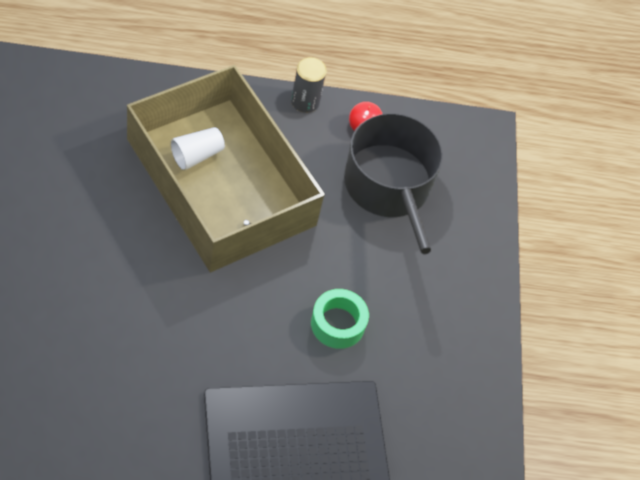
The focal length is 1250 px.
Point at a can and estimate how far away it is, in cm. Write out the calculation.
Pixel: (308, 85)
Edge pixels: (294, 82), (322, 88)
Size in pixels = sqrt((322 - 294)^2 + (88 - 82)^2) = 29 px
Actual size: about 6.2 cm
Distance = focal length * actual size / size in pixels = 1250 * 6.2 / 29 = 267.2 cm
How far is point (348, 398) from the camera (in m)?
2.451
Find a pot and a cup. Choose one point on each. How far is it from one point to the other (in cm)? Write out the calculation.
Pot: pixel (393, 164), depth: about 277.8 cm
Cup: pixel (196, 147), depth: about 265.4 cm
Offset across the image: about 42.8 cm
Depth offset = 277.8 - 265.4 = 12.4 cm
Total distance = sqrt(offset across the image^2 + depth offset^2) = sqrt(42.8^2 + 12.4^2) = 44.6 cm
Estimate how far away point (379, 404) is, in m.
2.466
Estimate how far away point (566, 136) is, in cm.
376.8
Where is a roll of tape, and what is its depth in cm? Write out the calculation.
Pixel: (346, 304)
Edge pixels: (330, 346), (348, 291)
Size in pixels = sqrt((348 - 330)^2 + (346 - 291)^2) = 58 px
Actual size: about 12.0 cm
Distance = focal length * actual size / size in pixels = 1250 * 12.0 / 58 = 258.6 cm
